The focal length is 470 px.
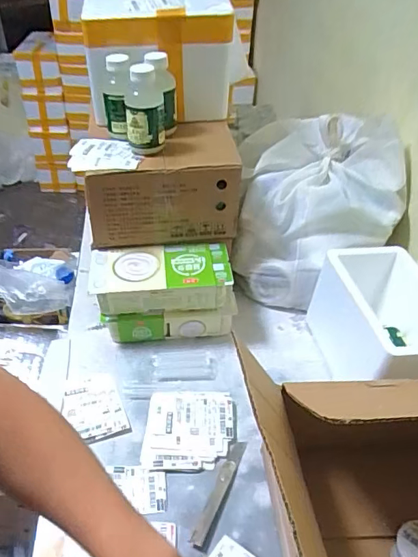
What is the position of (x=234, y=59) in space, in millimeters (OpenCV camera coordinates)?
(50, -449, 1056)

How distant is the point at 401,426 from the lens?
2.334 ft

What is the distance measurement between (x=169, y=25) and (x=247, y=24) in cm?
158.6

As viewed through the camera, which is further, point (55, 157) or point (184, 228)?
point (55, 157)

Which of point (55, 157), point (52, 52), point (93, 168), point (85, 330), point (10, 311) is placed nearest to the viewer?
point (93, 168)

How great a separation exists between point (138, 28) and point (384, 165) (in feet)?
1.671

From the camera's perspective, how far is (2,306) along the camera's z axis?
108.1 cm

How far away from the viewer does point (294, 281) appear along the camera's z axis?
0.912 meters

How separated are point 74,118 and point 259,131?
1642mm

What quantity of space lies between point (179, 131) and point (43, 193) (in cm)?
205.4

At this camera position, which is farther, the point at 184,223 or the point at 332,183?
the point at 332,183

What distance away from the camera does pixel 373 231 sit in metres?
0.909

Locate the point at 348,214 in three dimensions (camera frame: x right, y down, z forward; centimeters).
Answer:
(25.1, -11.2, 89.9)

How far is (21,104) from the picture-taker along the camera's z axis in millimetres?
2532

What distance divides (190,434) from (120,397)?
0.143m

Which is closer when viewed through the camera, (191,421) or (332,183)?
(191,421)

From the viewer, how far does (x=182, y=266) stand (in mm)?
835

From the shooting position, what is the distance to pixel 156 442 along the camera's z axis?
698 mm

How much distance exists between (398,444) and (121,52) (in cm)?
76.3

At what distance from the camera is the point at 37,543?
1.801 feet

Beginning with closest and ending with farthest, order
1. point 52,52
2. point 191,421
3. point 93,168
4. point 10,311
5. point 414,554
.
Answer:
point 414,554, point 191,421, point 93,168, point 10,311, point 52,52

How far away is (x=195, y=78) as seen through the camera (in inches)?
45.86

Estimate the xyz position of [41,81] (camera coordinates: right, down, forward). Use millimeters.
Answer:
(-838, -968, 2431)
